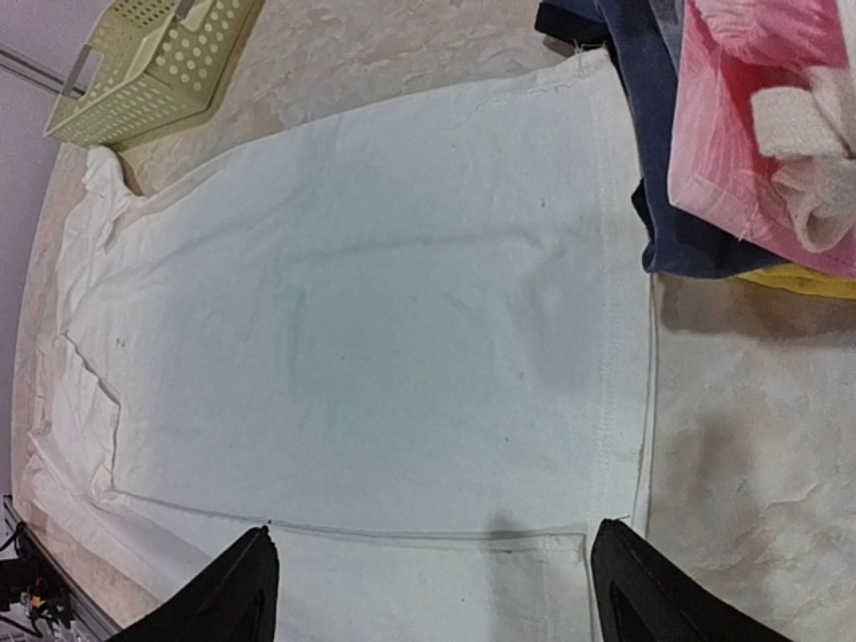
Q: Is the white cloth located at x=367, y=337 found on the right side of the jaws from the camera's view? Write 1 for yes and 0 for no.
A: 0
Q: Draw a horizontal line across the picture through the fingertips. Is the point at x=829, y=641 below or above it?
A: below
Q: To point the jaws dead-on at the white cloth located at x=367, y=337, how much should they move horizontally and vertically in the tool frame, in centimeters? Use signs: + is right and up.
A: (-3.5, -2.5)
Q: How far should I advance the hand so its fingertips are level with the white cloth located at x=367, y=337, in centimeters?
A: 15.7
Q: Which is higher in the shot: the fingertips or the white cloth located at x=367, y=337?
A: the white cloth located at x=367, y=337
